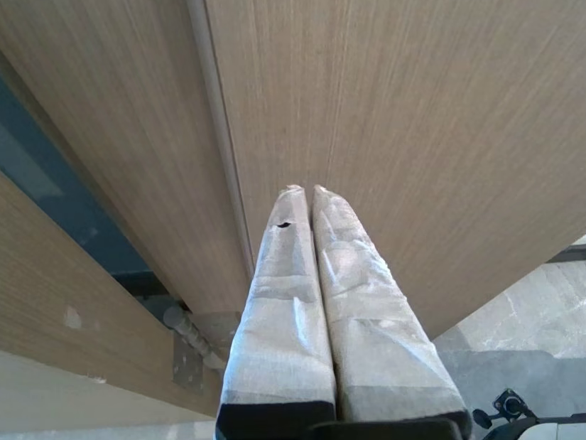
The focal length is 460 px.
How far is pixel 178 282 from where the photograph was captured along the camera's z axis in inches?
12.85

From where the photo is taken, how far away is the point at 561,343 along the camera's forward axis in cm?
71.7

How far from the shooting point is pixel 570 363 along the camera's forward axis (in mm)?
704

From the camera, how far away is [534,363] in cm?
70.3

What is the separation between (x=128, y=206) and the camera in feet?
0.725
